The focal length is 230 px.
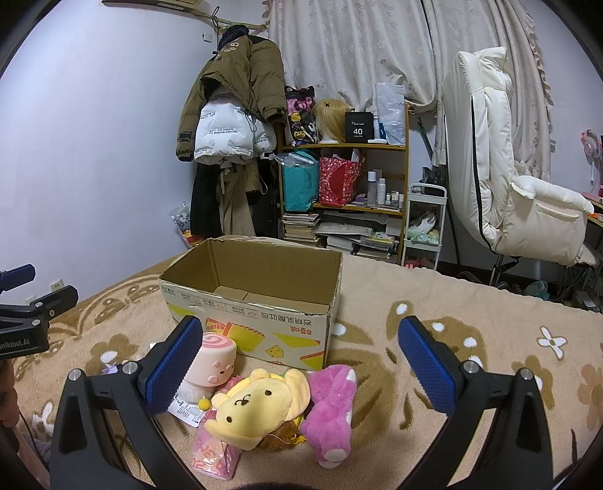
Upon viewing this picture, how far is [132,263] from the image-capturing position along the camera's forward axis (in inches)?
43.54

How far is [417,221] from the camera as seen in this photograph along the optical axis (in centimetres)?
107.8

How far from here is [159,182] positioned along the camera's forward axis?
1159 mm

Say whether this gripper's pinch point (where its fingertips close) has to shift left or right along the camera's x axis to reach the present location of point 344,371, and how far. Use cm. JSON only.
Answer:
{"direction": "right", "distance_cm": 4.4}

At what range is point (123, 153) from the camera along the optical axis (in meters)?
0.92

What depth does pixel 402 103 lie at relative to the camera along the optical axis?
2.873 feet

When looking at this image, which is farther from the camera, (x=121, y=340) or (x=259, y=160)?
(x=259, y=160)

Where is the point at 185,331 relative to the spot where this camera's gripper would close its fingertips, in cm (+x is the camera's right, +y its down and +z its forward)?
(-5.0, -0.2, -4.3)

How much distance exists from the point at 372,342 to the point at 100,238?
52.76 inches

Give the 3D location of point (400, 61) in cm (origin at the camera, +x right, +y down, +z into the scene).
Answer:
(53.4, -100.6, 84.8)

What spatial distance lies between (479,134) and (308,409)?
794mm

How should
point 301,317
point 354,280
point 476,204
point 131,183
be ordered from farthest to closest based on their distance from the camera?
point 131,183, point 476,204, point 354,280, point 301,317

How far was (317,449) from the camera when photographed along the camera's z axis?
162 millimetres

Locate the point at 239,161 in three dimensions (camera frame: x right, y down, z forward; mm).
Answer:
(-330, -476, 1163)

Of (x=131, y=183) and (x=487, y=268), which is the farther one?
(x=487, y=268)

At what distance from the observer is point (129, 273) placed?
1090 mm

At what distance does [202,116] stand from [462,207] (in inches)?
47.11

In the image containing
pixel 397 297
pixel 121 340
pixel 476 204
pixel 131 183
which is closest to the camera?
pixel 121 340

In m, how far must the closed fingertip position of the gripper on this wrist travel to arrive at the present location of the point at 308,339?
0.14

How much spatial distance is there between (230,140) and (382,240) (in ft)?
2.94

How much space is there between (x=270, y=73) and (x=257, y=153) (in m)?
0.44

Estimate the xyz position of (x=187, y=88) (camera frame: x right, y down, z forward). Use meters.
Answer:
(-0.736, -1.052, 1.109)

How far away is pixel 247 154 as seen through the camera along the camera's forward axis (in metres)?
1.00

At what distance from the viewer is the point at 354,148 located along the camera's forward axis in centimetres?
105.4

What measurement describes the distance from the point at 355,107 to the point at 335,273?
43.20 inches

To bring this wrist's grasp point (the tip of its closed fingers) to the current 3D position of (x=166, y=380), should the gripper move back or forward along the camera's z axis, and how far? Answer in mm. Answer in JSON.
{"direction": "back", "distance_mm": 65}

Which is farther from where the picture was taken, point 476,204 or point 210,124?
point 210,124
